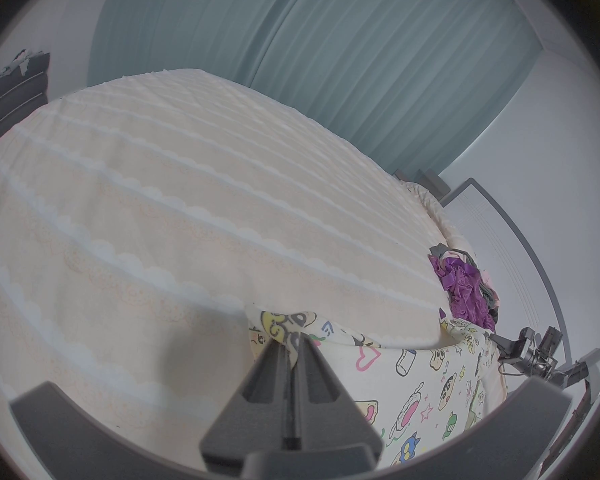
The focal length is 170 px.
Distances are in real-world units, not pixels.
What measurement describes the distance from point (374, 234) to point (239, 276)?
0.964 feet

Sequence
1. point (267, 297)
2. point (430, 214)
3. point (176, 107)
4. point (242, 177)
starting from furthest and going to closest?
point (430, 214) → point (176, 107) → point (242, 177) → point (267, 297)

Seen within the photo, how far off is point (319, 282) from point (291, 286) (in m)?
0.038

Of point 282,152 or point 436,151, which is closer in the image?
point 282,152

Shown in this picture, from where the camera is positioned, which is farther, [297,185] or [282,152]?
[282,152]

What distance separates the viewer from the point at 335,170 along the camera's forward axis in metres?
0.471

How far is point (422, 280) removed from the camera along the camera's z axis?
0.363 metres

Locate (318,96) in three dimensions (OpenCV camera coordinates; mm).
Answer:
(138, -973, 991)

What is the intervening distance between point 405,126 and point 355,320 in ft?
4.995

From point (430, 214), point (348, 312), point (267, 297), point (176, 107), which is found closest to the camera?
point (267, 297)

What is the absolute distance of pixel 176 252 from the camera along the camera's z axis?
129mm

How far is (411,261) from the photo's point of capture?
38.4 cm

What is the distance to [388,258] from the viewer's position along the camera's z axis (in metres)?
0.323

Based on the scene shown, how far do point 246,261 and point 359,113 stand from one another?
1374 millimetres

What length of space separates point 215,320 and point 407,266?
381 mm

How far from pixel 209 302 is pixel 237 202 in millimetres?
124

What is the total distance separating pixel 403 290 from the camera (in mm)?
287

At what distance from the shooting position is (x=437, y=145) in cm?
118.3

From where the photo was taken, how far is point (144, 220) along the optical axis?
0.126m

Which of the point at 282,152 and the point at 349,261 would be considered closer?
the point at 349,261

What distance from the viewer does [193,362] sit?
0.091m

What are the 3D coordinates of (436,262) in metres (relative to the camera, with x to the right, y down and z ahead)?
(0.430, 0.068, 0.473)

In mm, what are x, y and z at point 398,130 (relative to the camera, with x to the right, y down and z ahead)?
(761, -838, 1129)
